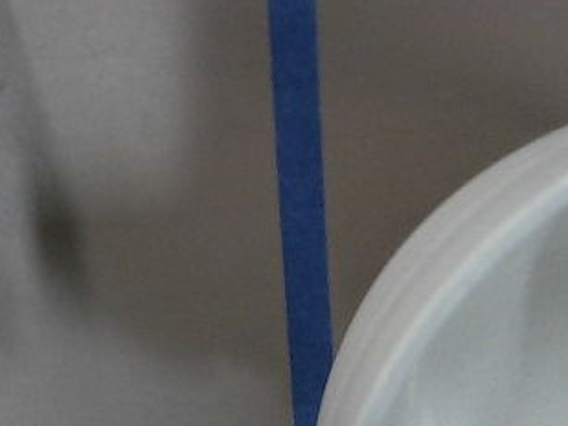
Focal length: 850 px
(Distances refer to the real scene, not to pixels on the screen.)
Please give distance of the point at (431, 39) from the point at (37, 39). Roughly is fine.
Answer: 82 millimetres.
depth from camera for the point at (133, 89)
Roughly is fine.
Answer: 176 millimetres.
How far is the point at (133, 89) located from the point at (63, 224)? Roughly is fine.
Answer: 33 millimetres.
